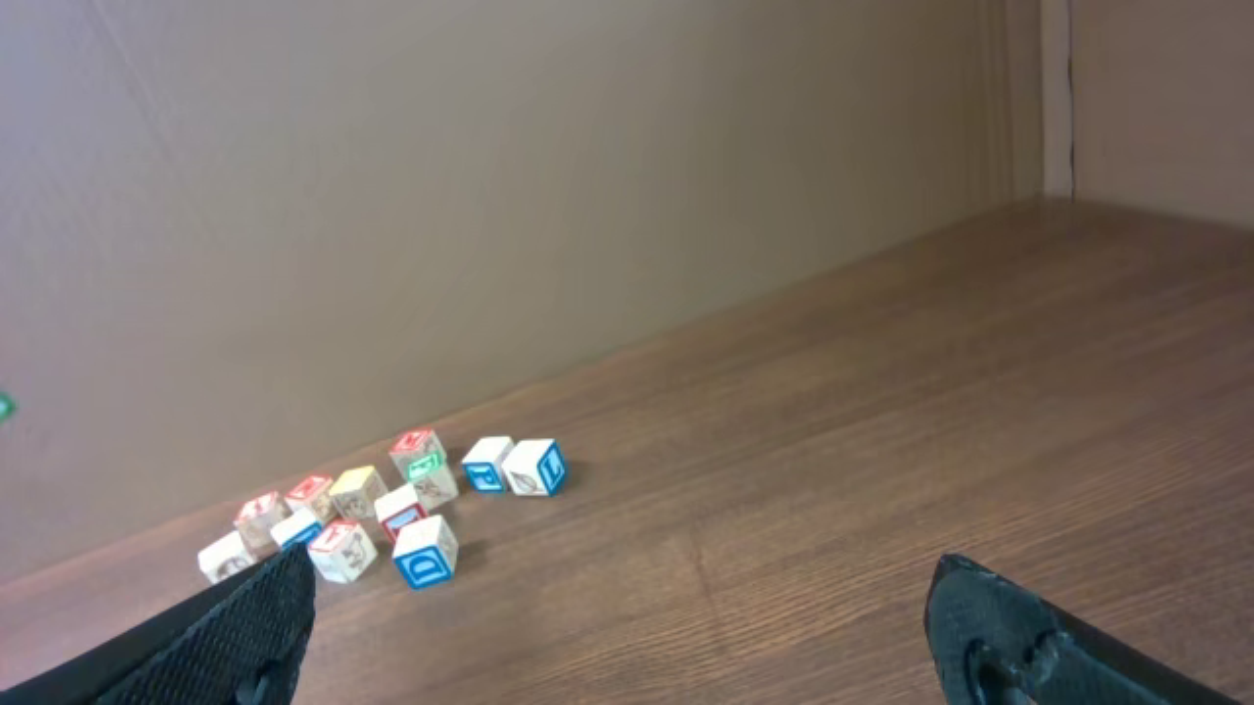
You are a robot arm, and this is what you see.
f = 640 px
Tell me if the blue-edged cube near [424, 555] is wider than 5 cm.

Nope.

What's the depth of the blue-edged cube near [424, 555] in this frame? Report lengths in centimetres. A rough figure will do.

40

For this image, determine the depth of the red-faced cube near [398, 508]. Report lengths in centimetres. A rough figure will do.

45

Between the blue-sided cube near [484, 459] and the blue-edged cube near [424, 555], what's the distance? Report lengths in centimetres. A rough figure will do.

9

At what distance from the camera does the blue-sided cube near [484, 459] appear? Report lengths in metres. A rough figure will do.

0.48

